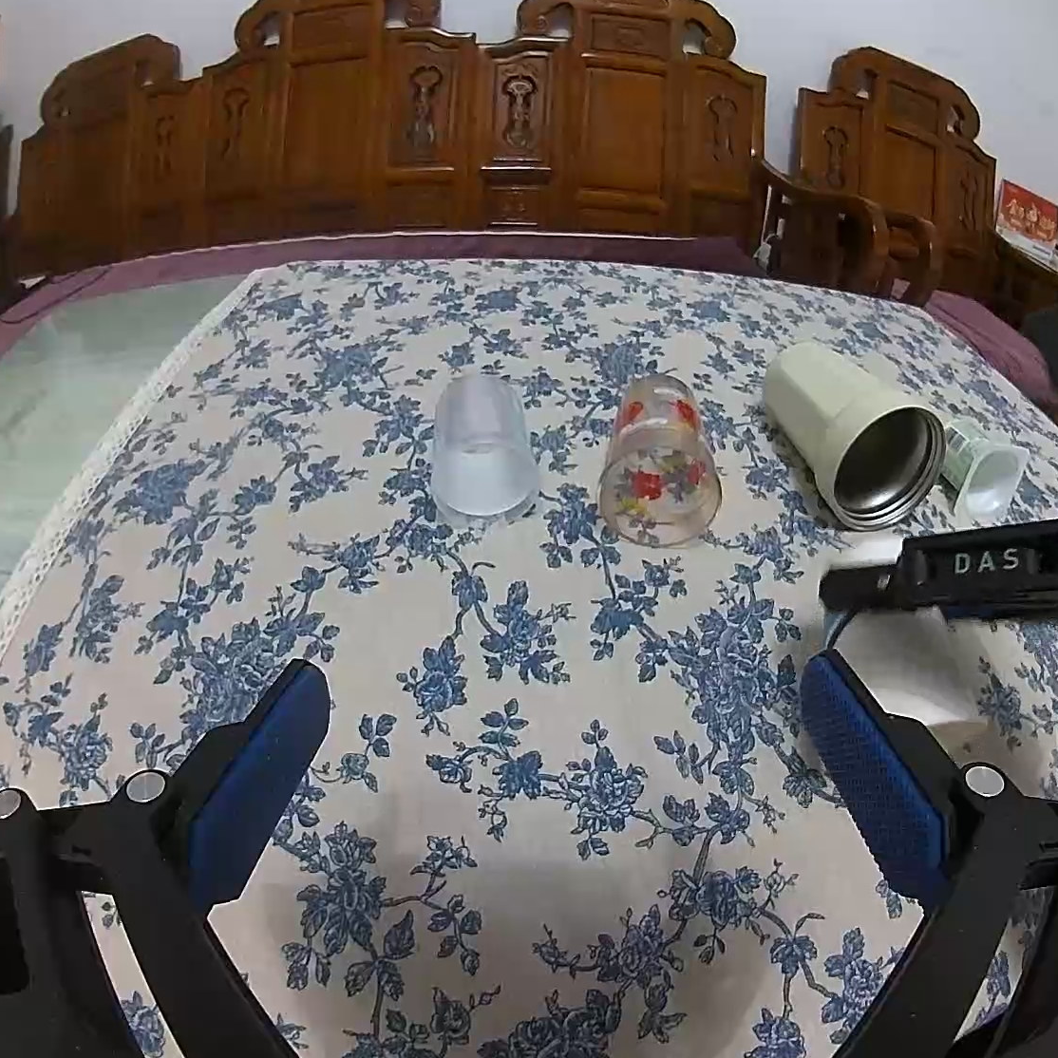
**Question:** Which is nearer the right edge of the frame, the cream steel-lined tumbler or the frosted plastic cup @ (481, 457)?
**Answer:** the cream steel-lined tumbler

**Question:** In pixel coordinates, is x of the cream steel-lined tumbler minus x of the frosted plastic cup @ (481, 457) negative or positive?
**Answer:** positive

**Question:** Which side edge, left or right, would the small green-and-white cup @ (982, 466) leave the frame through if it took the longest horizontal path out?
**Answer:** left

